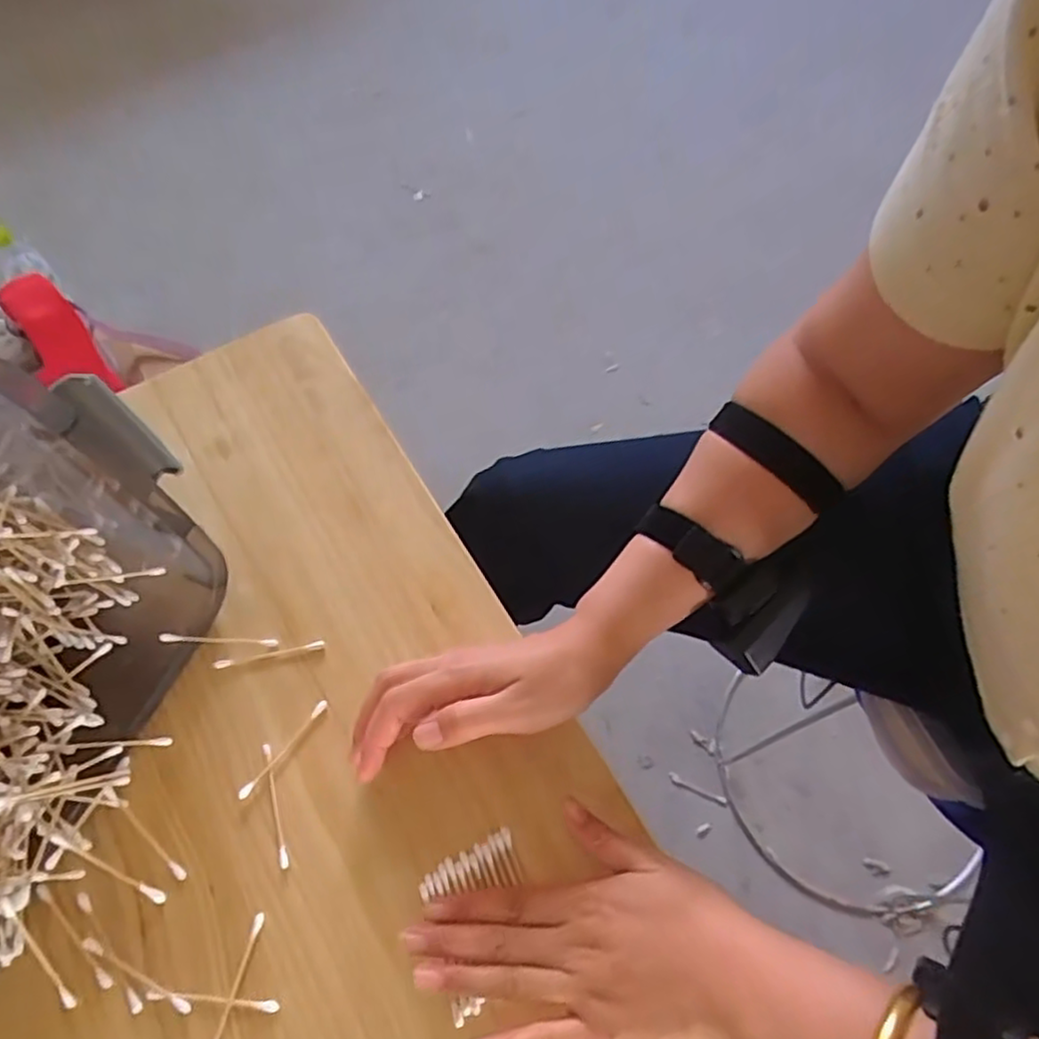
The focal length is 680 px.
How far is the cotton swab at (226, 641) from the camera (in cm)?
45.6
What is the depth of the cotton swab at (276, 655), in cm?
45.4
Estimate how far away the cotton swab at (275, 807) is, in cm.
41.5
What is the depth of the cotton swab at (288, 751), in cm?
42.9
